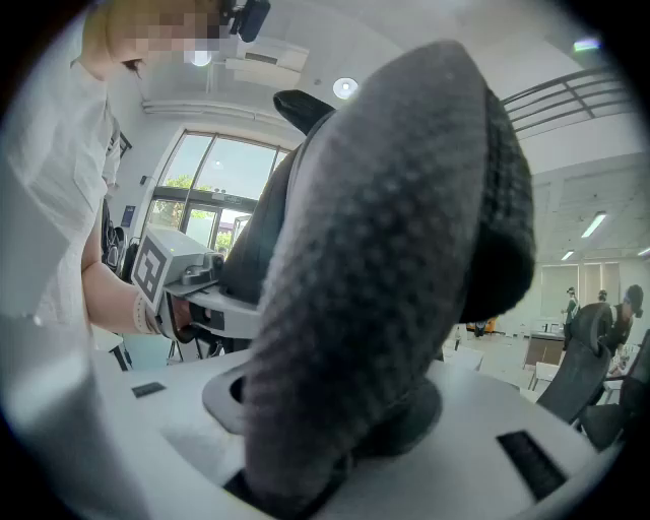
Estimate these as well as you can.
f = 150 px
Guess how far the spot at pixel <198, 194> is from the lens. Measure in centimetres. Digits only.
258.4

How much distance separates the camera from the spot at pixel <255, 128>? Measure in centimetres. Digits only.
278.8

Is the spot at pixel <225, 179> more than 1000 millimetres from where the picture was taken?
Yes.

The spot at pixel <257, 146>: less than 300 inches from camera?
Yes.

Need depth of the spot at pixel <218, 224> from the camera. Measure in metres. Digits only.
2.840

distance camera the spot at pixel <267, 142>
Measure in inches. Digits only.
128.2

